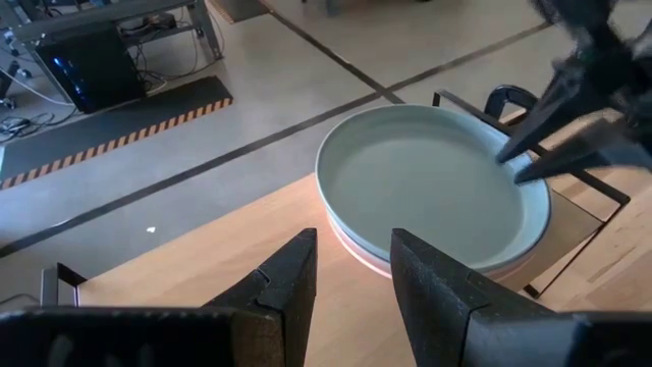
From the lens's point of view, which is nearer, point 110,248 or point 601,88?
point 601,88

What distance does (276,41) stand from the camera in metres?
2.971

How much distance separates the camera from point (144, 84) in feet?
8.205

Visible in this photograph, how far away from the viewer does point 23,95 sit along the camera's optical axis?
102.37 inches

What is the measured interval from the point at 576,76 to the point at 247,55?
9.686ft

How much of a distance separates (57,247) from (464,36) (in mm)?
3160

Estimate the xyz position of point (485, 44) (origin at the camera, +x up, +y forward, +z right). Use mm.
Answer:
(1155, 2662, 1279)

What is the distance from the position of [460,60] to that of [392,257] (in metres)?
2.793

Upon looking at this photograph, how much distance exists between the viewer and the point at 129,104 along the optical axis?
241.1cm

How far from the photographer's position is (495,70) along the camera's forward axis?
2.386 meters

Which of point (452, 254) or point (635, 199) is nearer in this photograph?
point (452, 254)

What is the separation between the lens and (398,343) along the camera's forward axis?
0.225 metres

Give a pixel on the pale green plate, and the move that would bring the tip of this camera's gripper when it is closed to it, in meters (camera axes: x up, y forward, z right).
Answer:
(433, 189), offset (0.017, 0.180, 0.082)

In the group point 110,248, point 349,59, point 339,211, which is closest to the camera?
point 339,211

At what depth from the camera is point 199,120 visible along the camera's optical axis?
7.247ft

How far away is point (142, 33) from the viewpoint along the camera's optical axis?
253.3cm

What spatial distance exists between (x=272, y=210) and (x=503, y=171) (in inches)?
8.40

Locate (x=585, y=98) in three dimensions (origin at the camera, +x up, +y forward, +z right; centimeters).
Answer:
(5.4, 20.0, 15.8)
